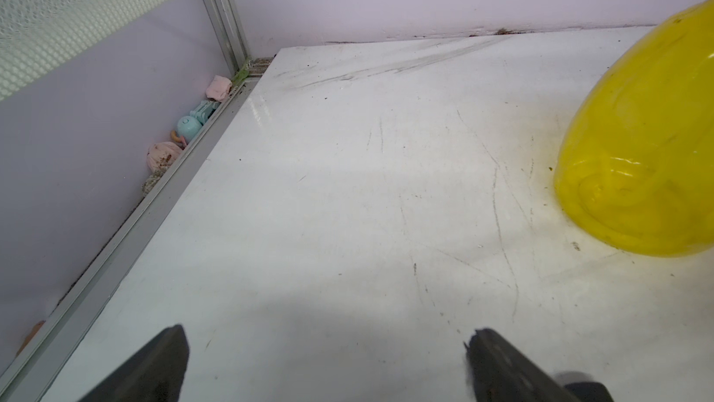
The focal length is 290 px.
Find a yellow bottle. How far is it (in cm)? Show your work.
Location: (662, 138)
Edge pixels: (655, 28), (655, 256)
Size in pixels = 256 − 28 = 228 px
True size ≈ 11.3 cm
Distance from the camera = focal length × true size / size in pixels = 290 × 11.3 / 228 = 14.4 cm
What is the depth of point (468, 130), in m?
0.256
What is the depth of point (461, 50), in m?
0.346
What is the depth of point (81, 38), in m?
0.145
